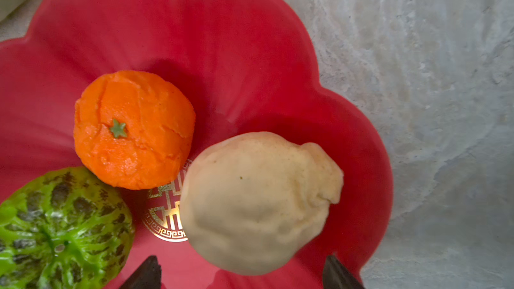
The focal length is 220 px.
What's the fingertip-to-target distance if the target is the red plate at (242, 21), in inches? Estimated at 4.5 inches.
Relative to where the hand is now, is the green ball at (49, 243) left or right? Confirmed: left.
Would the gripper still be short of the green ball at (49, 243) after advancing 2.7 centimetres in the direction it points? No.
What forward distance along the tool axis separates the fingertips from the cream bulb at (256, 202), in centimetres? Around 1.6 centimetres to go.
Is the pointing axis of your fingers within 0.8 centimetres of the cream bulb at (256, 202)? No.
